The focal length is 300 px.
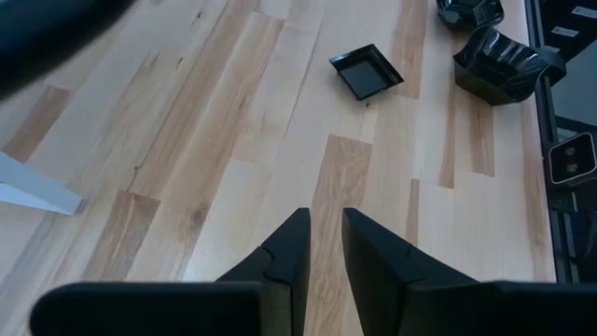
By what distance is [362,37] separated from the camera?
14.82 inches

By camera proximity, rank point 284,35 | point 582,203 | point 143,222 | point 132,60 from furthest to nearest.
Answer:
point 284,35, point 132,60, point 582,203, point 143,222

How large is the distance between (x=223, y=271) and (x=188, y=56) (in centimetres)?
23.9

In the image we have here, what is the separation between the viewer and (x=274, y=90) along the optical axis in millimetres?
331

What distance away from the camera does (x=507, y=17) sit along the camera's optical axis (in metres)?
0.421

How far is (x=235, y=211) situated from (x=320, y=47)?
223mm

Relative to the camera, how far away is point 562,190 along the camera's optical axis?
29.8cm

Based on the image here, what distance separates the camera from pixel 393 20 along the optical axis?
39.6cm

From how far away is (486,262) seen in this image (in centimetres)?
27.3

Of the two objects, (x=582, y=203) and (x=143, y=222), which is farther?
(x=582, y=203)

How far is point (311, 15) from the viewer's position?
38.5cm

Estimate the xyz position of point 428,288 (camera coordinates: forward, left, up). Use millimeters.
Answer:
(52, -22, -20)

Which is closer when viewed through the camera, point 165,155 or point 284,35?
point 165,155

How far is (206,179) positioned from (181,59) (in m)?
0.151

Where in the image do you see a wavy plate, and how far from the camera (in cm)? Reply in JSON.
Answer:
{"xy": [505, 63], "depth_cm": 34.2}

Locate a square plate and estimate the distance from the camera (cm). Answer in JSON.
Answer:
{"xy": [367, 72], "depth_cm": 34.7}

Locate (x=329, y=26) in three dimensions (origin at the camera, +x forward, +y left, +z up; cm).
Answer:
(37.9, -3.7, 18.2)

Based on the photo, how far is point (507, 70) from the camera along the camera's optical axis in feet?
1.115

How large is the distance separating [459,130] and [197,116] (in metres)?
0.282
